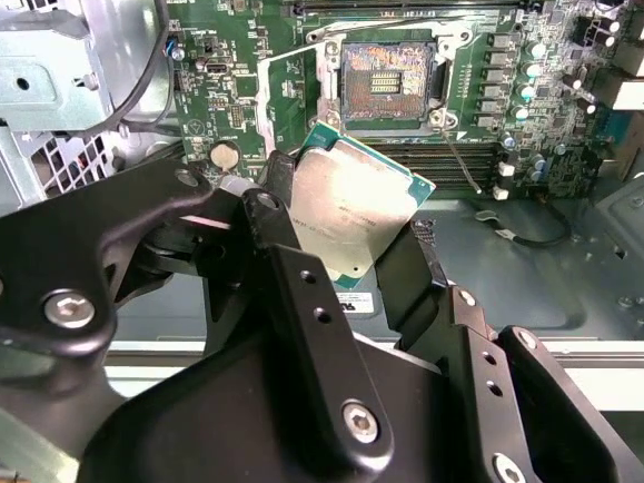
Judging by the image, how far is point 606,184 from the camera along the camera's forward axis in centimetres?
30.9

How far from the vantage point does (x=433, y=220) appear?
33.2 cm

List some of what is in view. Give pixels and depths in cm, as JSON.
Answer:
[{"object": "cpu cover", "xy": [288, 90], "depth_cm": 29.2}]

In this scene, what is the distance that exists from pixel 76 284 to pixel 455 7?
0.27 metres

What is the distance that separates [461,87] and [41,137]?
0.860ft

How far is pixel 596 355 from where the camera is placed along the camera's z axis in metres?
0.22

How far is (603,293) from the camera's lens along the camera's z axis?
259 millimetres

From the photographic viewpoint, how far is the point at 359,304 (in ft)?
0.84

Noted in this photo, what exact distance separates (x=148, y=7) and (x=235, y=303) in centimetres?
25.6

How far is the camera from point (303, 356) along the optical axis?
70 mm

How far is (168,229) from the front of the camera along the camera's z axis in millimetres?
100

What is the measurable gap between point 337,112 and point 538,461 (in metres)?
0.24

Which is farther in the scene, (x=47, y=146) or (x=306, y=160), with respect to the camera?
(x=47, y=146)

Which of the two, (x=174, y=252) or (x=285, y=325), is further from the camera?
(x=174, y=252)

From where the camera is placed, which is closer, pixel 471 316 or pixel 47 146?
pixel 471 316

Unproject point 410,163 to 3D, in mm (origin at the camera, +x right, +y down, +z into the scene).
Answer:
(65, -57, 320)

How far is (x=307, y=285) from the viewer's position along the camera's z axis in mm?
86

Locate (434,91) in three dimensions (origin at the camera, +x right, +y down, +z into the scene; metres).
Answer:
(0.074, -0.099, 0.290)
